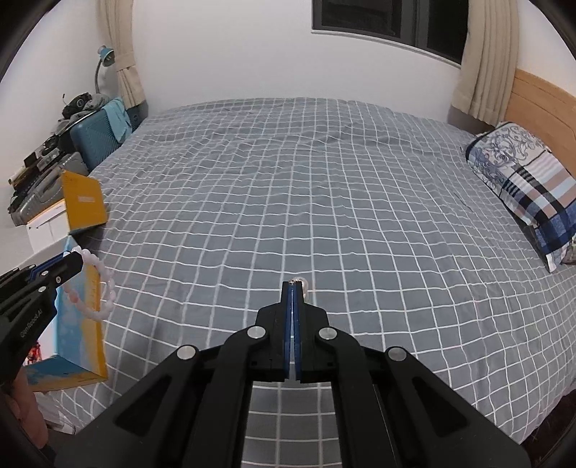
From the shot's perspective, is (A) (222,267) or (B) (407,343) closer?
(B) (407,343)

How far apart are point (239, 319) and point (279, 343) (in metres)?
0.241

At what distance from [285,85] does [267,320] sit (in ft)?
3.657

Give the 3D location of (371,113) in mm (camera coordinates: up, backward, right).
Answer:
(545, -849, 347)

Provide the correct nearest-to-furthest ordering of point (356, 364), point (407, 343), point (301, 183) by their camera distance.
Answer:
point (356, 364), point (407, 343), point (301, 183)

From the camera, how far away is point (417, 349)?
25.6cm

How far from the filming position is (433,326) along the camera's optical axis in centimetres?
27.7

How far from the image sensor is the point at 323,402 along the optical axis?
0.215 m

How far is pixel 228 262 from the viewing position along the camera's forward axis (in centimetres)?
35.9

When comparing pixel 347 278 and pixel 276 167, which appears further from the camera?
pixel 276 167

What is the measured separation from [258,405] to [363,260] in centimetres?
28.2

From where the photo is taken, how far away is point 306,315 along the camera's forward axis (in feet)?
0.304

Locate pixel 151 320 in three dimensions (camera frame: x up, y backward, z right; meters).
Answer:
(-0.134, -0.276, -0.224)

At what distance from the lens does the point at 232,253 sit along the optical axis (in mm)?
374

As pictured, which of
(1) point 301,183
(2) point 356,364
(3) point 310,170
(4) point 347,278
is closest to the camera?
(2) point 356,364

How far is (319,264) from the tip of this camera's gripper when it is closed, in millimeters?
239

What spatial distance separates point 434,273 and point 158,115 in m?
1.387

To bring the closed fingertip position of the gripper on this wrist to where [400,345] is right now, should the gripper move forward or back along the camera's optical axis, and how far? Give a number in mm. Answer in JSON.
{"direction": "forward", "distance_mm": 134}

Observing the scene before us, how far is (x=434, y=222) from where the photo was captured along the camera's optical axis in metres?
0.447

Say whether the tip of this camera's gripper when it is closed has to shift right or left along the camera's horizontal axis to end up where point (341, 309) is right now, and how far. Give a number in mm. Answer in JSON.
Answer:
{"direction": "right", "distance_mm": 68}

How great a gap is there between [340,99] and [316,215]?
2.568 ft

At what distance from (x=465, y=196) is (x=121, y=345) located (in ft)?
3.027

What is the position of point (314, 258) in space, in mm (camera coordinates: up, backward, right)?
(-41, -374, 34)

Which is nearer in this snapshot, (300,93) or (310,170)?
(310,170)

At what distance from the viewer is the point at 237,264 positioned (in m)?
0.358

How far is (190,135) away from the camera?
78.9cm

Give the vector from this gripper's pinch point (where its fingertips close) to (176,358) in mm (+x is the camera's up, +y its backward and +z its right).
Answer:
(-6, 70, -41)
